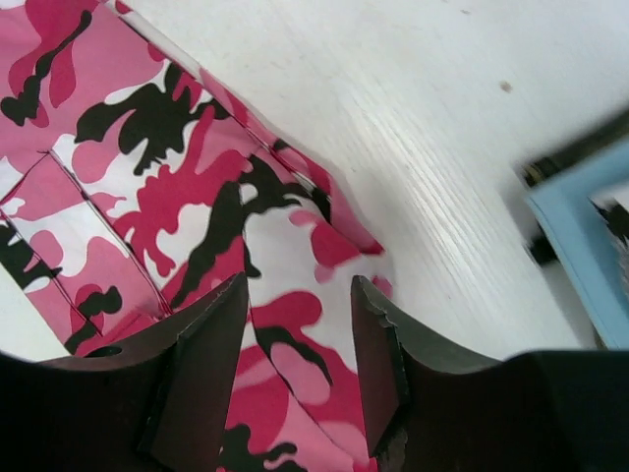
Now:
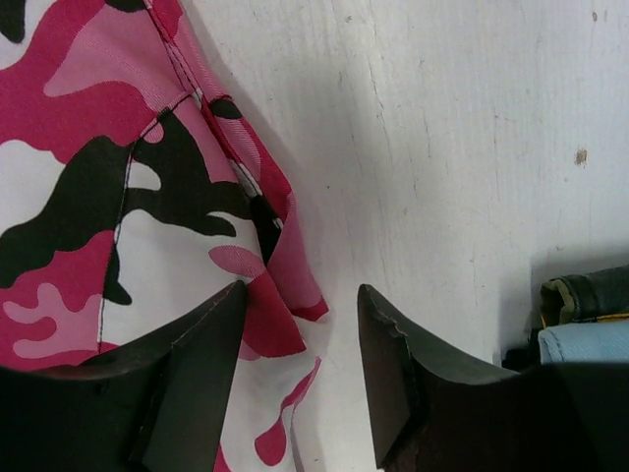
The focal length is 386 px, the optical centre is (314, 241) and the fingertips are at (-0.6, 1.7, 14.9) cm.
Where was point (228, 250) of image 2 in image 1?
[298, 213]
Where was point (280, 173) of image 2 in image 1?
[322, 169]
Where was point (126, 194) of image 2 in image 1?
[243, 209]
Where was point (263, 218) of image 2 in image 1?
[321, 200]
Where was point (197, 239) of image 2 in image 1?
[281, 215]
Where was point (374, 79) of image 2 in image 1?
[356, 100]
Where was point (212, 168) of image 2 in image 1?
[281, 176]
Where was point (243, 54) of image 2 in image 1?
[282, 118]
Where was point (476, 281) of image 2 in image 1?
[479, 195]
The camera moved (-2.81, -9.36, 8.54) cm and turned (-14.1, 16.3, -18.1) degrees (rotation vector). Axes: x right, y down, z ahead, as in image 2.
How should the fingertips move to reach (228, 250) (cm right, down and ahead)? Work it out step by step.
Match in image 1: (298, 213)
Lens distortion: small
With the camera's turn undone = (298, 213) rotated by (14.1, -16.3, 18.1) degrees = (208, 88)
Shift in y = 88 − 250 = -162 px
Pixels from centre = 88 − 241 = -153 px
Depth = (focal length × move down − pixels from centre × move ahead) / shift = (386 × (-9.36) − (-153) × 8.54) / (-162) = (-3612.96 − (-1306.62)) / (-162) = -2306.34 / (-162) = 14.2 cm
Right of the camera = (x − centre x) × depth / focal length = (228 − 314) × 14.2 / 386 = -3.2 cm
Down from the camera = (y − centre y) × depth / focal length = (250 − 241) × 14.2 / 386 = 0.3 cm
Offset = (right, down, depth) − fingertips = (-3.2, 0.3, 14.2) − (-0.6, 1.7, 14.9) = (-2.6, -1.4, -0.7) cm
If I closed now, would that point be between the fingertips? maybe
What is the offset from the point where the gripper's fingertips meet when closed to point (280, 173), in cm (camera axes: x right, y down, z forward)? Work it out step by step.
Match in image 1: (322, 169)
Lens distortion: small
With the camera's turn undone = (322, 169) rotated by (14.1, -16.3, 18.1) degrees = (248, 50)
Shift in y = 50 − 173 = -123 px
Pixels from centre = 50 − 241 = -191 px
Depth = (focal length × move down − pixels from centre × move ahead) / shift = (386 × (-9.36) − (-191) × 8.54) / (-123) = (-3612.96 − (-1631.14)) / (-123) = -1981.82 / (-123) = 16.1 cm
Right of the camera = (x − centre x) × depth / focal length = (280 − 314) × 16.1 / 386 = -1.4 cm
Down from the camera = (y − centre y) × depth / focal length = (173 − 241) × 16.1 / 386 = -2.8 cm
Offset = (right, down, depth) − fingertips = (-1.4, -2.8, 16.1) − (-0.6, 1.7, 14.9) = (-0.8, -4.5, 1.2) cm
If I closed now, would that point be between the fingertips? no
